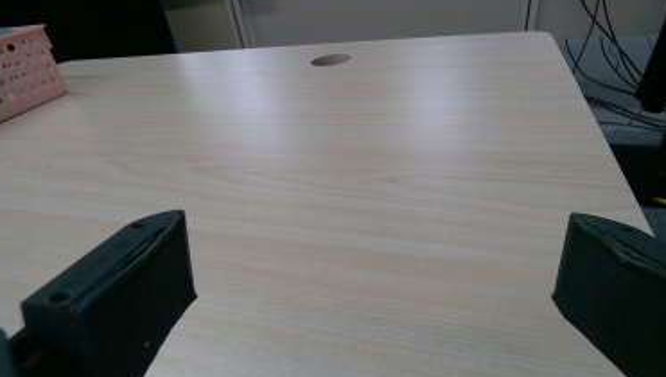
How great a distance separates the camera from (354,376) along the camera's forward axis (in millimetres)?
142

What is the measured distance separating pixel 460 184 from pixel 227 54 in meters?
0.45

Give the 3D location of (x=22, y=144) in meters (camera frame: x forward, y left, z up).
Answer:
(0.382, 0.305, 0.043)

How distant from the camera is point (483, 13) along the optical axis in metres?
1.47

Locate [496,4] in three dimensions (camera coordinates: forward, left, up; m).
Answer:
(1.437, -0.600, 0.675)

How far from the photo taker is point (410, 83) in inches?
14.97

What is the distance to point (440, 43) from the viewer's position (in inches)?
18.79

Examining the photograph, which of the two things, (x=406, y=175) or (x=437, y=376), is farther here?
(x=406, y=175)

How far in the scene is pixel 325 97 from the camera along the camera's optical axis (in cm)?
37.5

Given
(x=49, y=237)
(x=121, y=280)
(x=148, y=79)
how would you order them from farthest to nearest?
(x=148, y=79) > (x=49, y=237) > (x=121, y=280)

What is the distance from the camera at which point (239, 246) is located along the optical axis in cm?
20.9

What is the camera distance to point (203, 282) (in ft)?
0.62

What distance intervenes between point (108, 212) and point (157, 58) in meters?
0.43

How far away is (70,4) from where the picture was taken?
1.19 meters

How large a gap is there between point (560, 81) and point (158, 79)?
0.46 meters

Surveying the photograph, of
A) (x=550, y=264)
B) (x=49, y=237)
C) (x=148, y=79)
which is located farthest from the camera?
(x=148, y=79)

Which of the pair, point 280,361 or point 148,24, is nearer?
point 280,361

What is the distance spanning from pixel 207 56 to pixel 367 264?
1.605ft

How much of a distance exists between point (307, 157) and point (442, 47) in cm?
27.3

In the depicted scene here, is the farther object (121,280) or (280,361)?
(280,361)

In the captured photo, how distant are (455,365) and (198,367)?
9.9cm

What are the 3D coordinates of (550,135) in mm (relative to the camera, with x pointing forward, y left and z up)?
(266, -149, 36)

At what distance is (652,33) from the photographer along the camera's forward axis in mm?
1325
